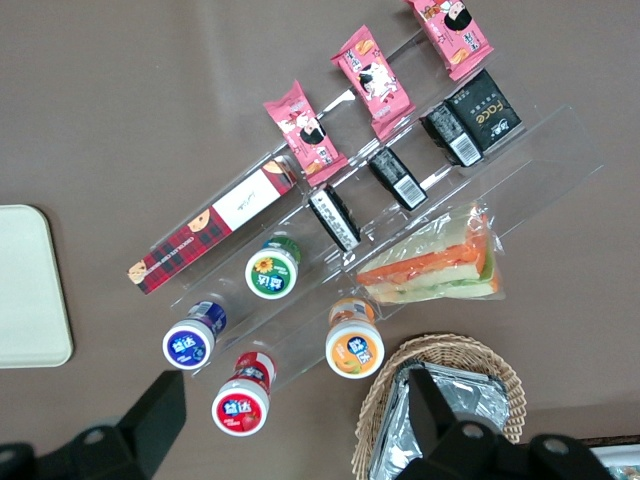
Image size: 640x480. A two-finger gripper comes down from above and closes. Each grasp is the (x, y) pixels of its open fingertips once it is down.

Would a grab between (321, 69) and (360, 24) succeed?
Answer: No

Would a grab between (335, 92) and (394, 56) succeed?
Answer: Yes

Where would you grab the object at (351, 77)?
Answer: [[349, 101], [395, 69]]

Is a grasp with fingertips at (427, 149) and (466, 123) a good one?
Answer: Yes

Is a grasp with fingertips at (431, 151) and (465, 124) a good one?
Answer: Yes

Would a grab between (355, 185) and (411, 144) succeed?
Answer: Yes

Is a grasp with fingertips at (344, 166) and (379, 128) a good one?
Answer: No

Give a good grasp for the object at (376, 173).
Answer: [[375, 193], [412, 164]]

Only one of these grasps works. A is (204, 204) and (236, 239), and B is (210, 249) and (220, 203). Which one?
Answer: A

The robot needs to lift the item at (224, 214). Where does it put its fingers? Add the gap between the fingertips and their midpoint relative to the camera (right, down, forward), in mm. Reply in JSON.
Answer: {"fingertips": [[199, 207], [230, 245]], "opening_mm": 61, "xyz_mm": [-140, -18, 493]}

